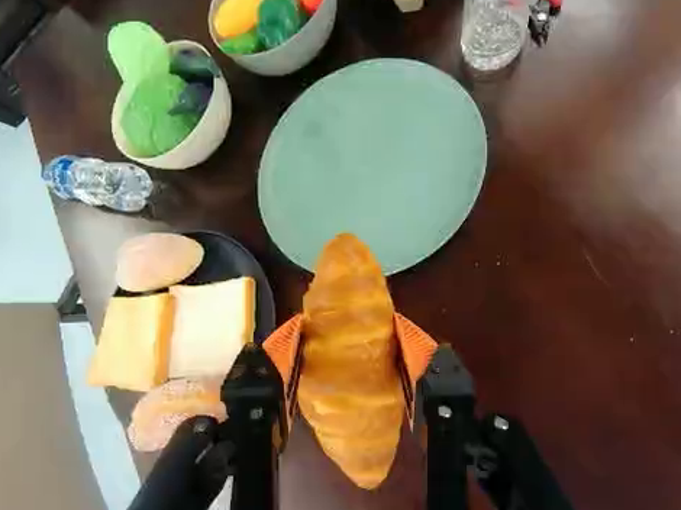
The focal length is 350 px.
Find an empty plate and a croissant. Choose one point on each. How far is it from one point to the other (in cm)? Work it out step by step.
Empty plate: pixel (374, 161), depth ≈ 38.3 cm
Croissant: pixel (352, 400), depth ≈ 17.1 cm
Difference across the image ≈ 18.9 cm
Depth difference = 38.3 − 17.1 = 21.2 cm
Distance = √(difference across the image² + depth difference²) = √(18.9² + 21.2²) = 28.4 cm
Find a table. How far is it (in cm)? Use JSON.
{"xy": [596, 322], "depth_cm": 29.1}
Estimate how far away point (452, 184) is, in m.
0.348
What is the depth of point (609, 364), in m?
0.281
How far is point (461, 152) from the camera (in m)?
0.349
